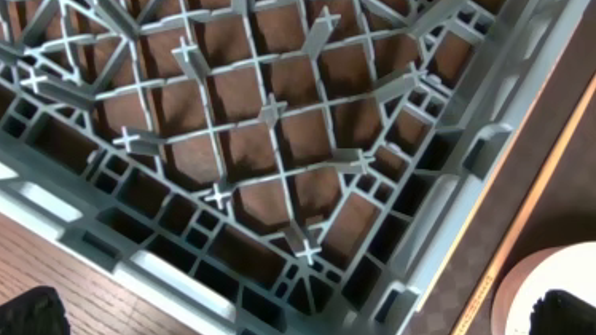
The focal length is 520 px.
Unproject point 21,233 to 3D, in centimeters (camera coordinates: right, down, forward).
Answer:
(-17.9, 4.3, 33.5)

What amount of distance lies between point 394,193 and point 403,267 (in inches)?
3.19

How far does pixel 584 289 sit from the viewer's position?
13.81 inches

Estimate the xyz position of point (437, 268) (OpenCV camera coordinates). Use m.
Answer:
(0.068, 0.049, 0.257)

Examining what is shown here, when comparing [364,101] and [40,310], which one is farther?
[364,101]

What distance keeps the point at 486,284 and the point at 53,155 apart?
301 millimetres

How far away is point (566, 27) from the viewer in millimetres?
270

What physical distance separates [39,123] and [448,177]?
25.4 centimetres

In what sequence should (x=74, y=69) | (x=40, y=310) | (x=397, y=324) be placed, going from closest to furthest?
(x=40, y=310), (x=397, y=324), (x=74, y=69)

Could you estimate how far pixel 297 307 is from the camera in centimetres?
34.3

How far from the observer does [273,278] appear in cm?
34.5

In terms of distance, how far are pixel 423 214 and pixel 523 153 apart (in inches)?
4.66

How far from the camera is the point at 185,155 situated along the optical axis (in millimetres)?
342

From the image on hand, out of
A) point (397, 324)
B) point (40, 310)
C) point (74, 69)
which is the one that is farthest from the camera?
point (74, 69)

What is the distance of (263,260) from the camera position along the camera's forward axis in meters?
0.34

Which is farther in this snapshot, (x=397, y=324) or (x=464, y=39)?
(x=464, y=39)

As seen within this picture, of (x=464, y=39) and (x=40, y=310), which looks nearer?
(x=40, y=310)

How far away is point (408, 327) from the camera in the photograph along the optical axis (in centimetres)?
35.3

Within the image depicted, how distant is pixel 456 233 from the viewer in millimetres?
258

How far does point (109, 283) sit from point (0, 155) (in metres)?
0.11

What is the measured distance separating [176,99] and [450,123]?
0.18m

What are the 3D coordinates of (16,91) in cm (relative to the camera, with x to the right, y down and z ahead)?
(-17.9, -4.8, 32.4)

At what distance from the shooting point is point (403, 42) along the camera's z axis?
1.154 feet
